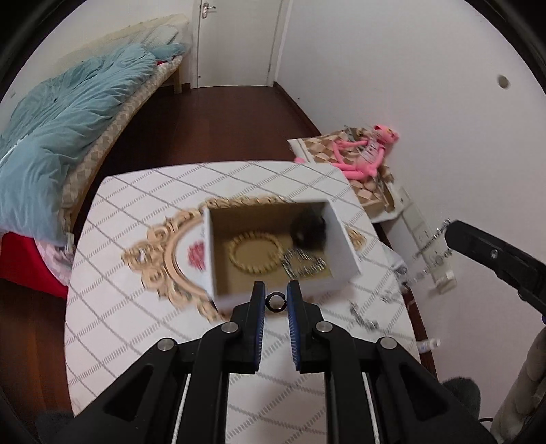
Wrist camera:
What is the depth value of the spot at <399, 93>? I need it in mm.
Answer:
about 603 mm
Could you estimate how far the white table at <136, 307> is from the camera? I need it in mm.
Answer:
about 233 mm
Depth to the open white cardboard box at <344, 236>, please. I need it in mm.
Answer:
about 268 mm
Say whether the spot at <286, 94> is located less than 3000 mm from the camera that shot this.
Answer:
yes
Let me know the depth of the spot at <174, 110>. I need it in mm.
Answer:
about 1444 mm
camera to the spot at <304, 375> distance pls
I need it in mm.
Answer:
about 222 mm
